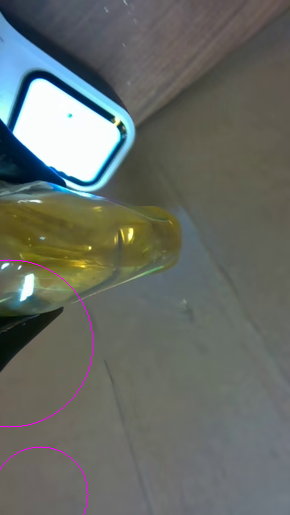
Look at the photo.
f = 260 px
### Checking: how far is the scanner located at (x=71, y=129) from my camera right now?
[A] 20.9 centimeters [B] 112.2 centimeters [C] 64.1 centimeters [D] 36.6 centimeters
A

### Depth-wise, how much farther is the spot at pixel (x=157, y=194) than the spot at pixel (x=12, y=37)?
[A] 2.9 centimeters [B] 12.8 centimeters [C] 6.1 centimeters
B

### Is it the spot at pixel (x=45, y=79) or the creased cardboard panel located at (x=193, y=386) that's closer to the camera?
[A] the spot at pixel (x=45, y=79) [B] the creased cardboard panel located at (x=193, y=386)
A

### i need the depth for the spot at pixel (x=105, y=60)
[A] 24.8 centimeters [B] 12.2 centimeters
A

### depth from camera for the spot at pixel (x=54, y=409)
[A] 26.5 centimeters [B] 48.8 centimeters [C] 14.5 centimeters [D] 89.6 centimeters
A

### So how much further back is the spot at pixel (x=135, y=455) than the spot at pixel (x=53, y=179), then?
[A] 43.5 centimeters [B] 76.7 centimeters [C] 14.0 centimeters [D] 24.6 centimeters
C

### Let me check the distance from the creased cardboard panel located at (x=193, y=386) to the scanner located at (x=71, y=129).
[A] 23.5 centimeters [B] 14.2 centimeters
A

